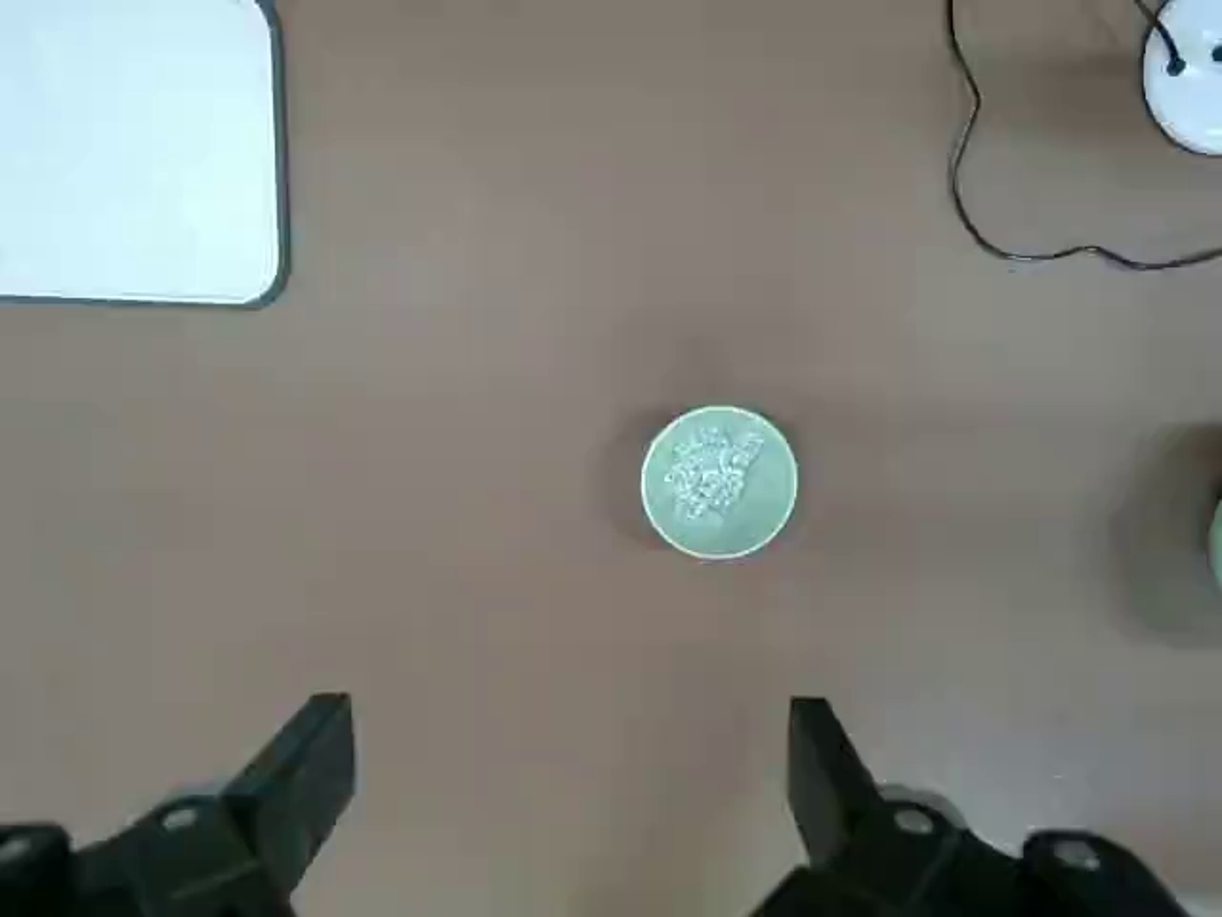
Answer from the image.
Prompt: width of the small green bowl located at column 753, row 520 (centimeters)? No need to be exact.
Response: 12 cm or so.

